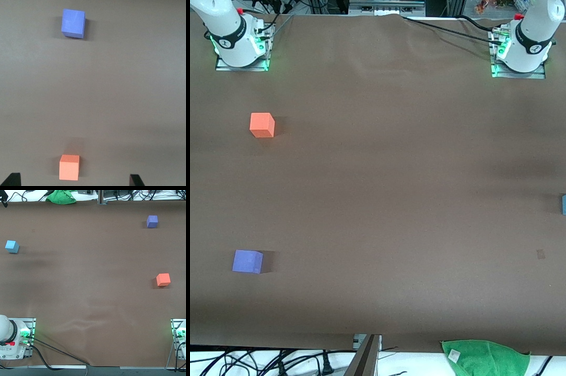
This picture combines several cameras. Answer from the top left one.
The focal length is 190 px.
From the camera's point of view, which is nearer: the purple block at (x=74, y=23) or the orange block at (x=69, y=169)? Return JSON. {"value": "purple block"}
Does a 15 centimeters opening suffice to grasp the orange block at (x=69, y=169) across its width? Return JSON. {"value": true}
